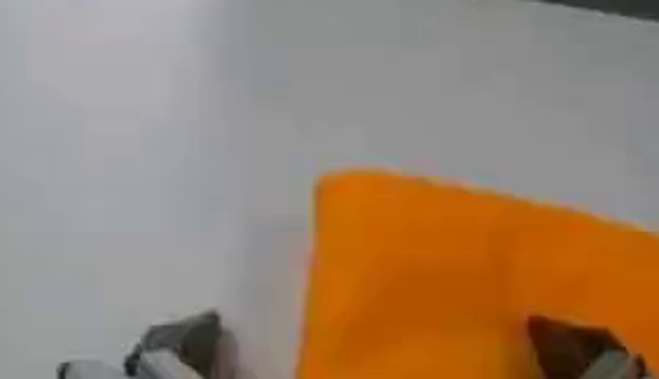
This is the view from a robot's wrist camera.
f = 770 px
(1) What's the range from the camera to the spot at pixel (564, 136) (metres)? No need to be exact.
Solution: 0.39 metres.
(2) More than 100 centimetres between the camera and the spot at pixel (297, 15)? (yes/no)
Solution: No.
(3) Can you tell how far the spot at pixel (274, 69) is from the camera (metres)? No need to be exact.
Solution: 0.40 metres.
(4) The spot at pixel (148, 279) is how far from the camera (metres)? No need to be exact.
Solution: 0.24 metres.
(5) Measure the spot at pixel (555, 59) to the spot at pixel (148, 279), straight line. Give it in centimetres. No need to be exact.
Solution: 33 centimetres.
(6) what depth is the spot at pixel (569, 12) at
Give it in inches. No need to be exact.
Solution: 23 inches.
